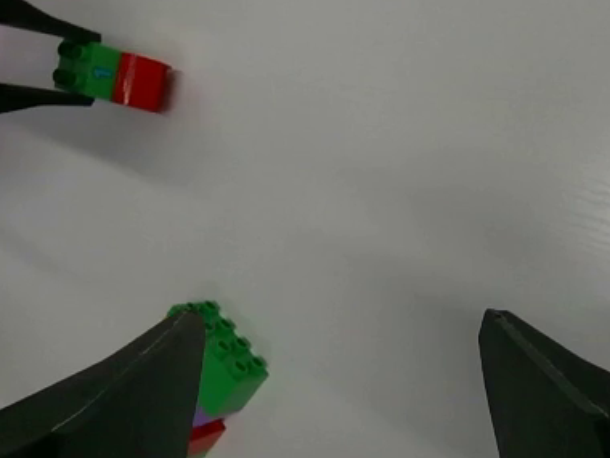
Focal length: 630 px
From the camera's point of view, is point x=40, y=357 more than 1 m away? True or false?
False

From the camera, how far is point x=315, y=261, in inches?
In camera coordinates, point x=315, y=261 has a depth of 14 in.

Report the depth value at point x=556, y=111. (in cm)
Relative to the camera, point x=556, y=111 sits at a depth of 30 cm.

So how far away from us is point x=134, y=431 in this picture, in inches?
In this image, the depth of point x=134, y=431 is roughly 4 in.

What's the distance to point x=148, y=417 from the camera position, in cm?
The range from the camera to point x=148, y=417 is 11 cm.

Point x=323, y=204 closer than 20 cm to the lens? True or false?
False

